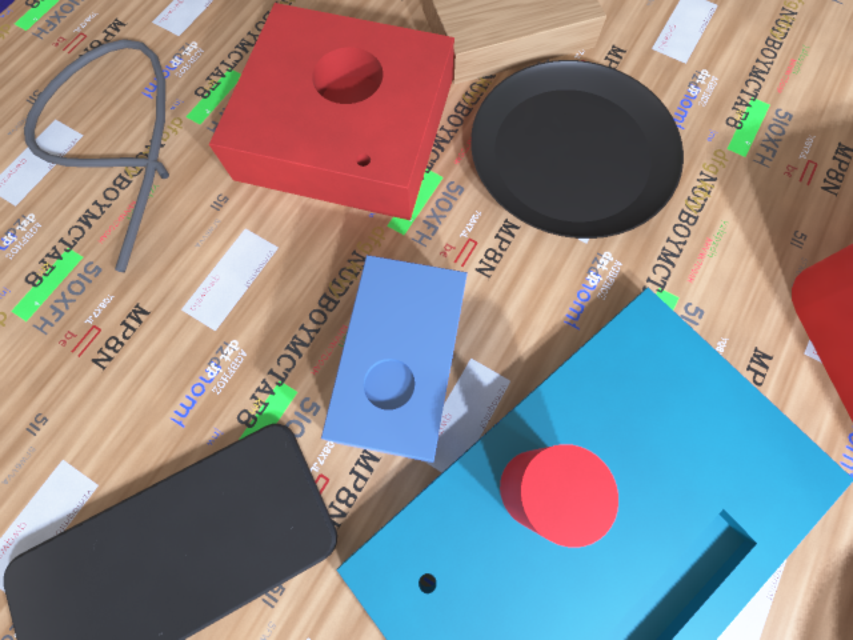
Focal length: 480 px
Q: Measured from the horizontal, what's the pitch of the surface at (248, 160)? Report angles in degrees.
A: 90
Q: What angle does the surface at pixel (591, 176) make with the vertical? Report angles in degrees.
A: 90
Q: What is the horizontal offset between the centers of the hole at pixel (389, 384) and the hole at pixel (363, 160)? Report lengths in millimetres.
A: 128
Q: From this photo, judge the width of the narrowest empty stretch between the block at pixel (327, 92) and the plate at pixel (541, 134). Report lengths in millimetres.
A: 23
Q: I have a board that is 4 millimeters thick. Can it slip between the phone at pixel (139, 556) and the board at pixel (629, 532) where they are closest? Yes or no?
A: yes
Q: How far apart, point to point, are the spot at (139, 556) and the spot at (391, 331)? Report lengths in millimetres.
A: 165
